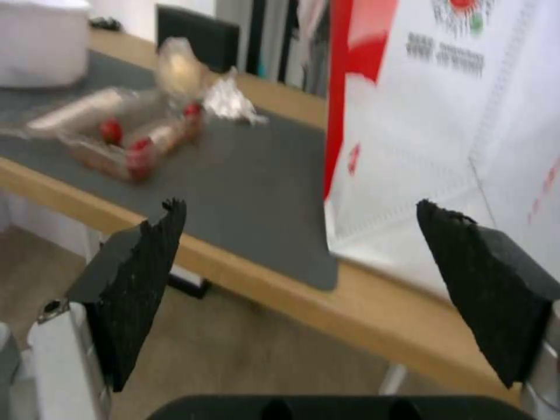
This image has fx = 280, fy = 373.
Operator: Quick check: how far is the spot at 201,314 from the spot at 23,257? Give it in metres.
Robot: 0.790 meters
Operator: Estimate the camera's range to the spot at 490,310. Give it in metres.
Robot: 0.087 meters
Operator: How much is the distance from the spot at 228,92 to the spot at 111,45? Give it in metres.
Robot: 0.463 meters
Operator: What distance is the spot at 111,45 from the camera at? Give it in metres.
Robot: 0.757 meters
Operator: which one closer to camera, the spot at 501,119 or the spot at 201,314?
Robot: The spot at 501,119
